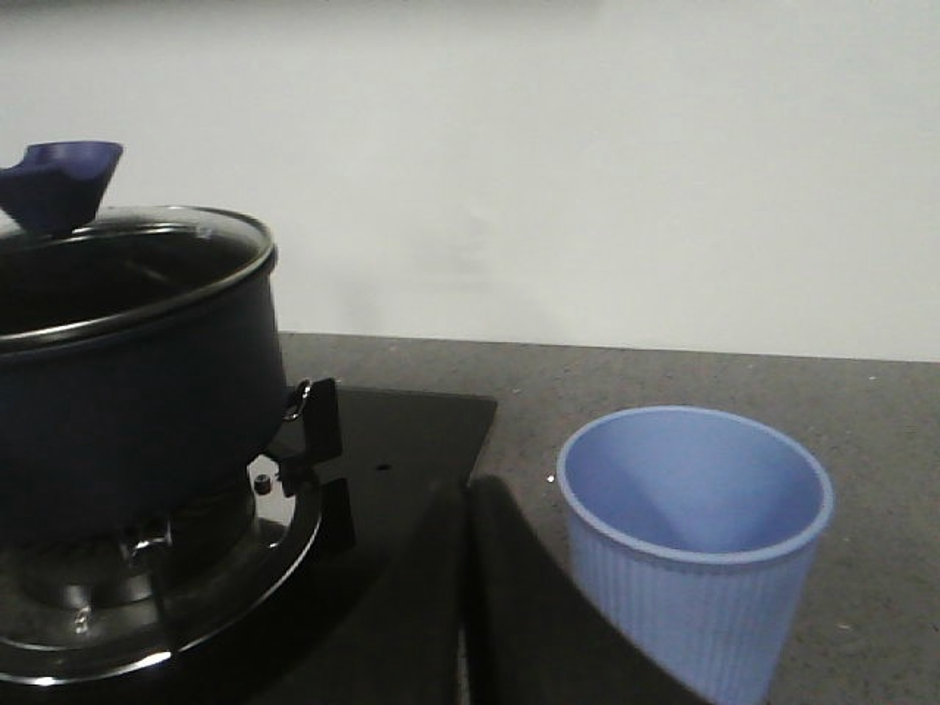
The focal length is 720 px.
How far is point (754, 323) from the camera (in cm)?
53.9
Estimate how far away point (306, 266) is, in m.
0.58
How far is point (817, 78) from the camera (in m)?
0.47
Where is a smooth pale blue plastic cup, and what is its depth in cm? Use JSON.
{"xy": [699, 510], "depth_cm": 26.8}
